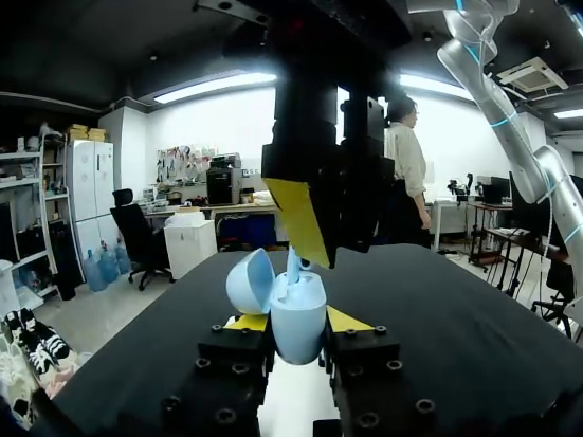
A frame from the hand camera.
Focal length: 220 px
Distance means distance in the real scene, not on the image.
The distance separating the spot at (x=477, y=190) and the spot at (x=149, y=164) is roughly 5.3 m.
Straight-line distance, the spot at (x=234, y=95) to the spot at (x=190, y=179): 1.5 m.
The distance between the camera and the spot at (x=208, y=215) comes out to 2.7 m.
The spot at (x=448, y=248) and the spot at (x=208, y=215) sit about 3.4 m from each other.
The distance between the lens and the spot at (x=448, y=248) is 2.7 m.
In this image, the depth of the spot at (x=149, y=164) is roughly 3.2 m.
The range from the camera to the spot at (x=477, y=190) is 2.4 m.
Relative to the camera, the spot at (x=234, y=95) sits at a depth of 3.0 m.
